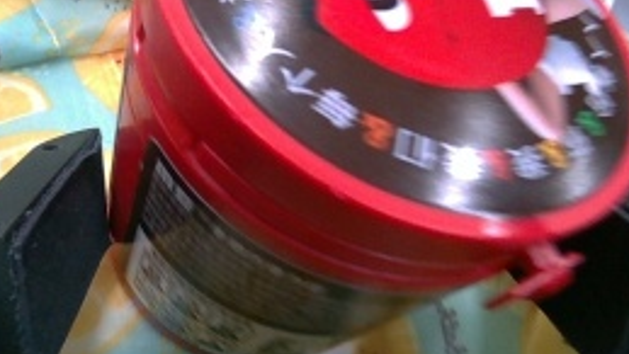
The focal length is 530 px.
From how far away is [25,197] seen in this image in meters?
0.063

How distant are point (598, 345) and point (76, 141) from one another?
78 mm

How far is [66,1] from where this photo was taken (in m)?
0.120

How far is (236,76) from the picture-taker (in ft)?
0.144

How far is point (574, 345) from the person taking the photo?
78 mm

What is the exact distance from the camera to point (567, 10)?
0.064 meters

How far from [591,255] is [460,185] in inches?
1.41

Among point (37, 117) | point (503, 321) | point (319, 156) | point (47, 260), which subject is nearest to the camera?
point (319, 156)

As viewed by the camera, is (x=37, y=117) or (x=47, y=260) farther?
(x=37, y=117)

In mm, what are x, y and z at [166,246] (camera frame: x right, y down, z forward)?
(-19, 9, 64)

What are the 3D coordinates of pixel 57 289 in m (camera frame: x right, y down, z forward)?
(-0.035, 0.015, 0.067)

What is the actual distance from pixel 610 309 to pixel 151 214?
5.8 cm

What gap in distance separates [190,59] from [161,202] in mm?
21

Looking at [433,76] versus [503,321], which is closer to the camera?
[433,76]

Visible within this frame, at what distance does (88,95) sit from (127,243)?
2.27 inches

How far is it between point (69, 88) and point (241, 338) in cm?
7.6

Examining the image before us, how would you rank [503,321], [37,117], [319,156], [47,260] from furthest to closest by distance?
[503,321] → [37,117] → [47,260] → [319,156]

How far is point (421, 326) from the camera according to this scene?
0.125 m

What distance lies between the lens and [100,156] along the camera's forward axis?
79 mm

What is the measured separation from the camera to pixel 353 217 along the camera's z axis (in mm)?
45

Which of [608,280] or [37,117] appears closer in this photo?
[608,280]

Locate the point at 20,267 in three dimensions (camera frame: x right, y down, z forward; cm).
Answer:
(-3.4, 1.1, 5.8)

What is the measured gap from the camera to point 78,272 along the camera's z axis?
0.074 m
